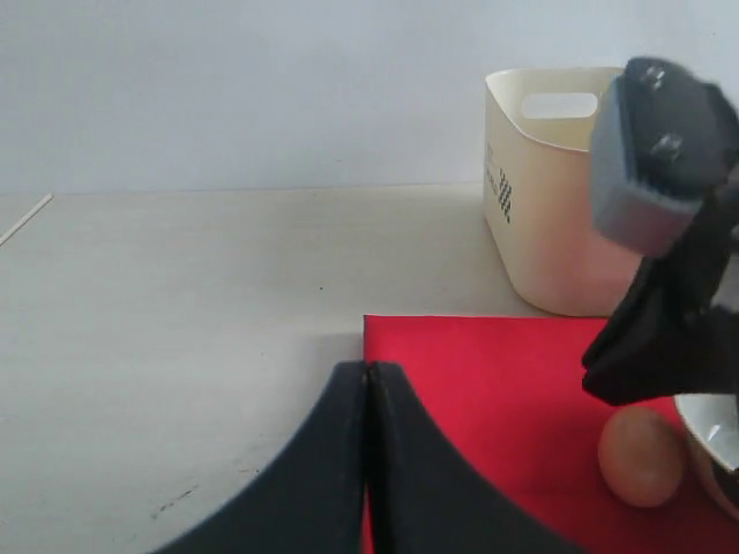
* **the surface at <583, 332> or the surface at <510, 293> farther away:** the surface at <510, 293>
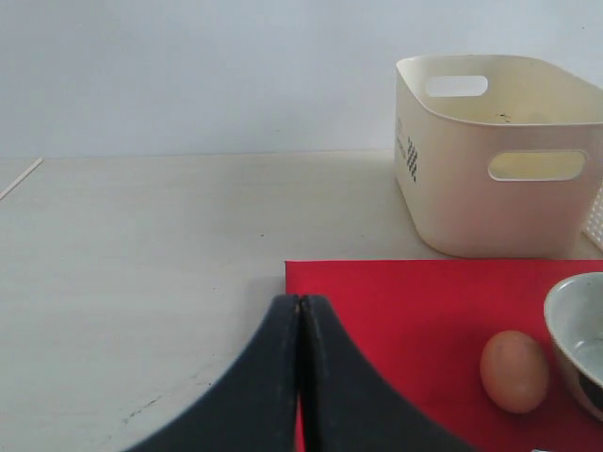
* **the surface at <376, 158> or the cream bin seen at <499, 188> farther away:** the surface at <376, 158>
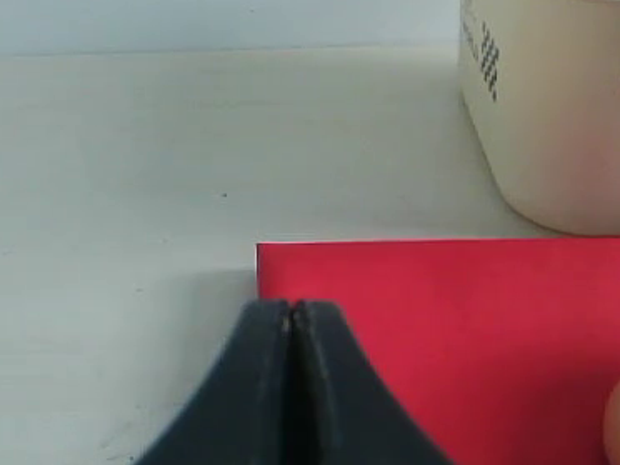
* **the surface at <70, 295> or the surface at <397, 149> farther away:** the surface at <397, 149>
